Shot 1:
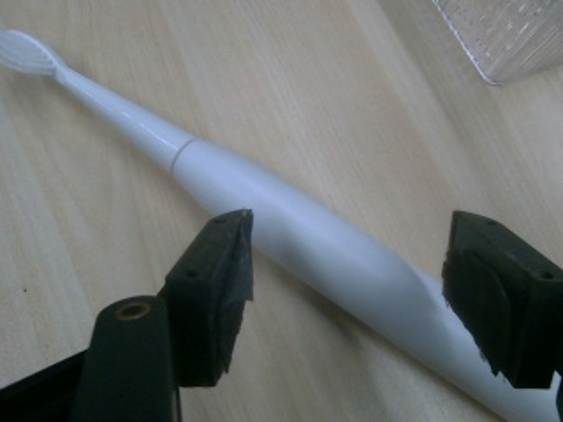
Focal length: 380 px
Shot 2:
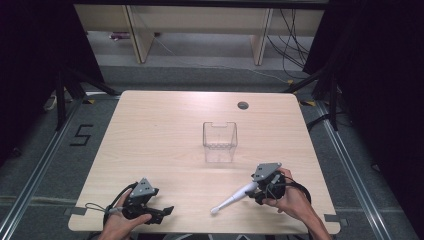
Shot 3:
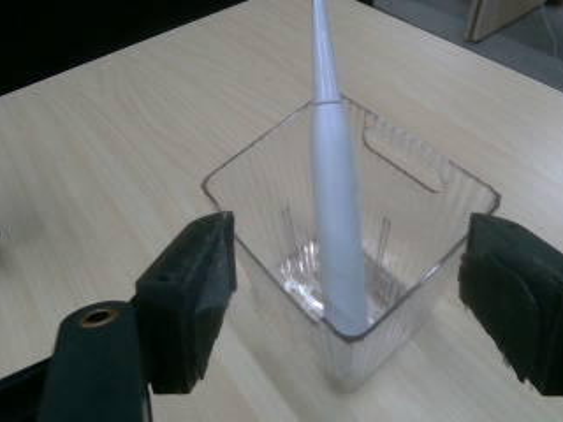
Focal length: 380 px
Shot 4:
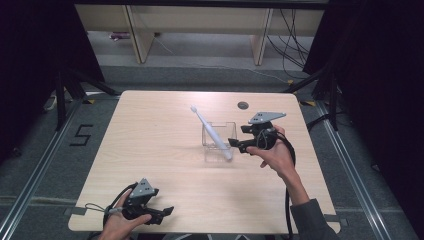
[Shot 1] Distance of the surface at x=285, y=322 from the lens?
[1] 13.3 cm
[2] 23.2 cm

[1] 13.3 cm

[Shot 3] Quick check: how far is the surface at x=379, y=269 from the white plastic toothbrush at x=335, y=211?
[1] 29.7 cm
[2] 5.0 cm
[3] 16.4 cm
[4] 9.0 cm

[4] 9.0 cm

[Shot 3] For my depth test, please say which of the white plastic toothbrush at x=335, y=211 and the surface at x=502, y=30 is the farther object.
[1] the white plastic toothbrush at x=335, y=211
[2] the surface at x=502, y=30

[2] the surface at x=502, y=30

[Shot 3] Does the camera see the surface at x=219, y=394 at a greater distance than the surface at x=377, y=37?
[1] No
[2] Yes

[1] No

